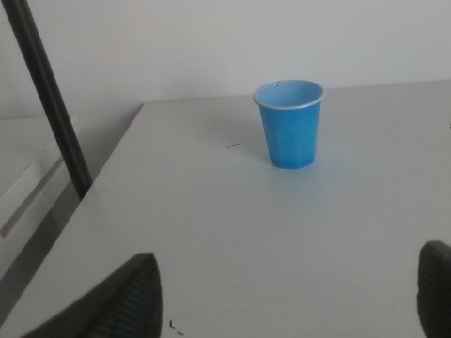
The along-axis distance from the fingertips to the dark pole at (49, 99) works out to 306 mm.
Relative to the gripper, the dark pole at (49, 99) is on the left.
